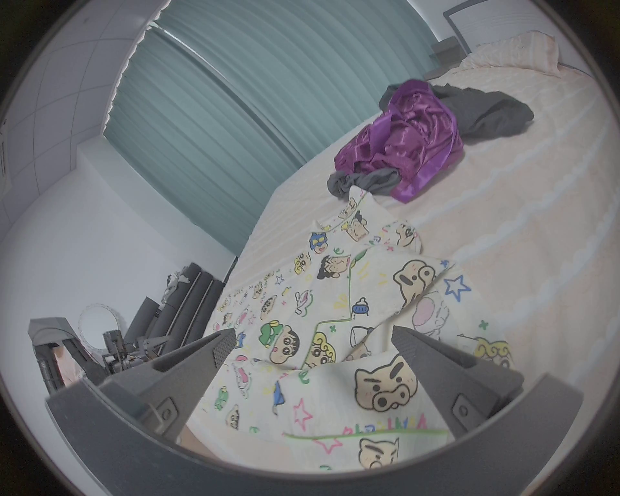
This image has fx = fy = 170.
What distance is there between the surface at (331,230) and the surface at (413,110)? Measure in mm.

276 millimetres

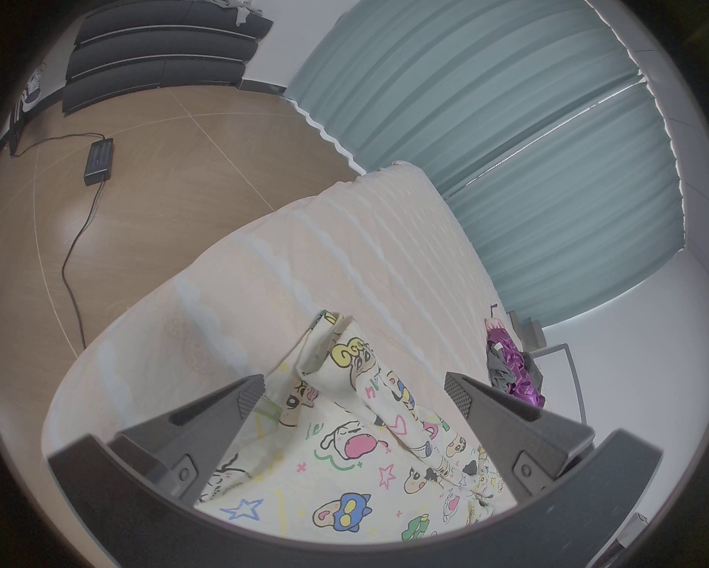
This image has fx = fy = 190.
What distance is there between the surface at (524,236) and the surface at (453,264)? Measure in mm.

1225 millimetres

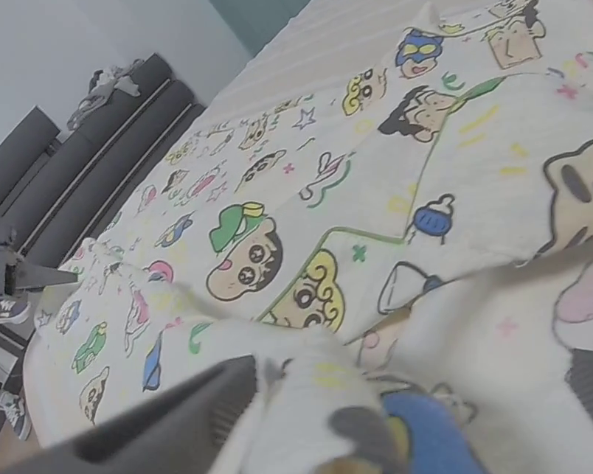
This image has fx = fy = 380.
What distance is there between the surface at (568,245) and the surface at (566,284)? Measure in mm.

20 millimetres

